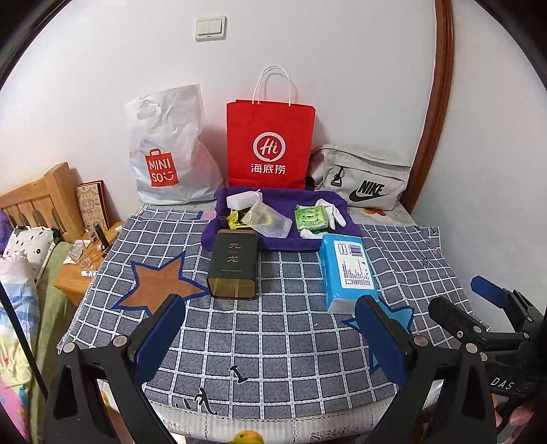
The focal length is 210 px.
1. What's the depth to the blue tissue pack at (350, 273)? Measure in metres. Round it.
I'd estimate 0.35 m.
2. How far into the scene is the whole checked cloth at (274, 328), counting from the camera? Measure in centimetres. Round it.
The camera is 32 cm from the whole checked cloth at (274, 328).
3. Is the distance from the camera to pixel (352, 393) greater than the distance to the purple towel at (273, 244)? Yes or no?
No
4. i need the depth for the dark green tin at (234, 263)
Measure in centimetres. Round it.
34 cm from the camera.
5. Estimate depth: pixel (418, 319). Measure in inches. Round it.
Depth: 13 in.
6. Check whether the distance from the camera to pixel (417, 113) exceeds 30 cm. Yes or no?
Yes
